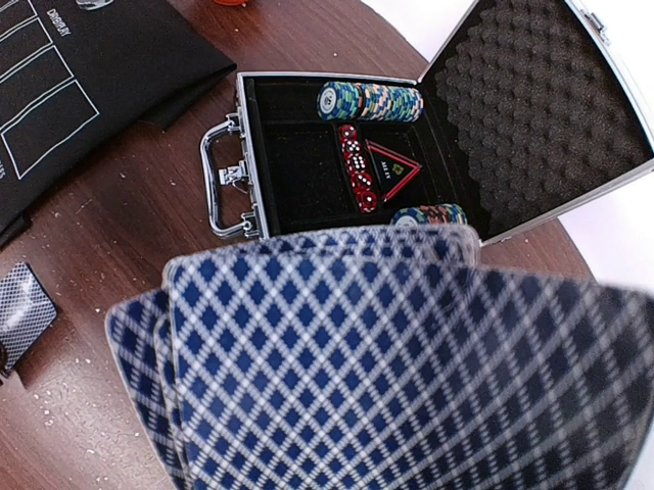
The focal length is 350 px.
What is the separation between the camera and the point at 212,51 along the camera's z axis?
0.302 metres

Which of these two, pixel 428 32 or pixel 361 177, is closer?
pixel 361 177

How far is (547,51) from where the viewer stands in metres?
0.210

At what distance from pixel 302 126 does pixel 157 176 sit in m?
0.143

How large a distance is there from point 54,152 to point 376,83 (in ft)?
1.084

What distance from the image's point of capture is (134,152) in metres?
0.269

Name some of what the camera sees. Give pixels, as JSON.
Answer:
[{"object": "open metal case", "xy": [242, 153]}]

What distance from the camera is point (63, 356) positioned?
206mm

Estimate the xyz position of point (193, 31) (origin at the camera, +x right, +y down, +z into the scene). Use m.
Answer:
(-0.149, -0.228, 0.306)

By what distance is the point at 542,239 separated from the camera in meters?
0.424

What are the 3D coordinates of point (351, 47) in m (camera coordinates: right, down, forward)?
(0.024, -0.248, 0.394)

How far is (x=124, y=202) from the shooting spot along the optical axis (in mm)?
256

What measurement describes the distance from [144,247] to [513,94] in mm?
341

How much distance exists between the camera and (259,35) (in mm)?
352

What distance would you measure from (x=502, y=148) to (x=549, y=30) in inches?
4.68

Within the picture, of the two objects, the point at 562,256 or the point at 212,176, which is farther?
the point at 562,256

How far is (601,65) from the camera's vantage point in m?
0.167

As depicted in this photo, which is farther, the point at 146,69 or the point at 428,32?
the point at 428,32
